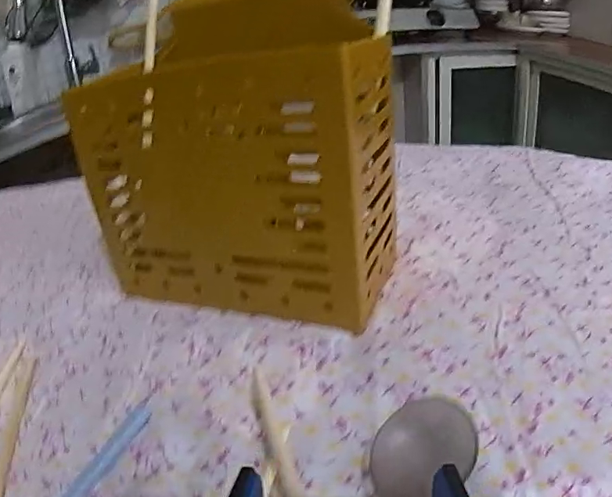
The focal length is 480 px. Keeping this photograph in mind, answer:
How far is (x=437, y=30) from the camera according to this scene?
1.183 metres

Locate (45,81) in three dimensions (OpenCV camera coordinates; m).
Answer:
(-0.789, -0.546, 1.263)

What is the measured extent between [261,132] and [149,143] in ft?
0.195

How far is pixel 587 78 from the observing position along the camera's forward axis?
1.011 metres

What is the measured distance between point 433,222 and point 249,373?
0.163m

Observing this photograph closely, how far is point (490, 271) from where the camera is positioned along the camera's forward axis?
0.828 ft

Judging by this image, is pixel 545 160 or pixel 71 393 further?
pixel 545 160

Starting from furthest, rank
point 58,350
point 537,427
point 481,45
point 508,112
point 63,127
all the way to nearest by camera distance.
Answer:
1. point 508,112
2. point 481,45
3. point 63,127
4. point 58,350
5. point 537,427

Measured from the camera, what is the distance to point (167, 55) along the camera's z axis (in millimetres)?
269

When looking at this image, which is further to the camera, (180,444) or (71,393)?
(71,393)

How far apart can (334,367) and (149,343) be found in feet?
0.321

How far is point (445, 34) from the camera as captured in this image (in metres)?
1.193

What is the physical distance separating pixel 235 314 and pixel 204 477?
3.89 inches

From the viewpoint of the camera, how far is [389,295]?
0.247m

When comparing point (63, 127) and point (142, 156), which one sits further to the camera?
point (63, 127)

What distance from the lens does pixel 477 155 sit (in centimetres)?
40.0

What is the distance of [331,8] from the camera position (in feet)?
0.741

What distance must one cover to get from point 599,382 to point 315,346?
129 millimetres

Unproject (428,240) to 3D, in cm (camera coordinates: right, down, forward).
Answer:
(7.4, -0.6, 28.8)

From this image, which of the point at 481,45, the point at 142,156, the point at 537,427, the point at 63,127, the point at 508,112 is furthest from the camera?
the point at 508,112

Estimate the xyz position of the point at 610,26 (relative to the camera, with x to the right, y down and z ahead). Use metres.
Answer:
(1.055, -0.883, 1.375)

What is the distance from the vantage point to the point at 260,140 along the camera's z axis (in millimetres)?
194

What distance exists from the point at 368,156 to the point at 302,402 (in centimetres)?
10.7
